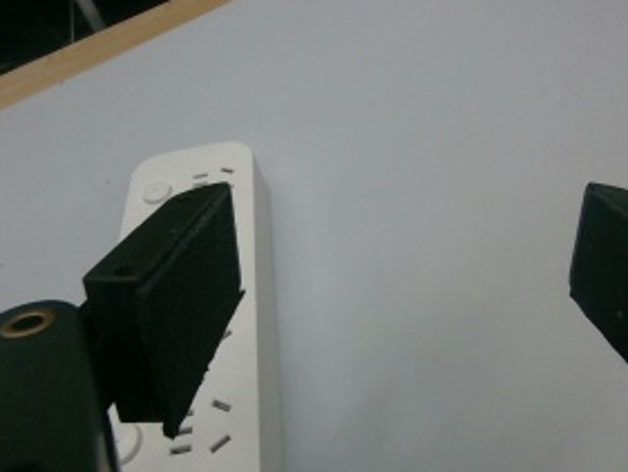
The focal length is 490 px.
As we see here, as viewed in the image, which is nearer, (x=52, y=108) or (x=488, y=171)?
(x=488, y=171)

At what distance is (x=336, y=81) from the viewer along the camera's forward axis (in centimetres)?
35.3

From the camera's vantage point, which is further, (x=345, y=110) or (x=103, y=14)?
(x=103, y=14)

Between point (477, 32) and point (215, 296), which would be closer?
point (215, 296)

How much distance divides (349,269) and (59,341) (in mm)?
186

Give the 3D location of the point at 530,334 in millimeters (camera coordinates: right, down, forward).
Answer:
(97, 44, 207)

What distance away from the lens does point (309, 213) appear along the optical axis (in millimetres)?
279

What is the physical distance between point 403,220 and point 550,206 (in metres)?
0.08

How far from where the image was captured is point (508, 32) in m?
0.35

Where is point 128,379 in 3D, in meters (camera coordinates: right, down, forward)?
(-0.029, 0.022, 0.080)

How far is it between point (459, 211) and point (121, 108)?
0.26 metres

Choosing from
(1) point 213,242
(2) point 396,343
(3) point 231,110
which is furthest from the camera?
(3) point 231,110

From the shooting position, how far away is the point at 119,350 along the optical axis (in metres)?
0.08

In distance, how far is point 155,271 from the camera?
0.08m

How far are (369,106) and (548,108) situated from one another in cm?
11.7

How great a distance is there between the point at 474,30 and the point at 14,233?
343 millimetres

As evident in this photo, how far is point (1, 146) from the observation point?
0.37 metres

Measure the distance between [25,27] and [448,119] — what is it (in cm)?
178.0

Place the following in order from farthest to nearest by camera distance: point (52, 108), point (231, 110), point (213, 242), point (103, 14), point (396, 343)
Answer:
point (103, 14), point (52, 108), point (231, 110), point (396, 343), point (213, 242)

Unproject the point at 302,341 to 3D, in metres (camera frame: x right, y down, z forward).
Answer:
(-0.004, 0.049, 0.230)

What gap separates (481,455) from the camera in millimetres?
182

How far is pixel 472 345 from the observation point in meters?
0.21

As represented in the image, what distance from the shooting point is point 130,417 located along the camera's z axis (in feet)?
0.27
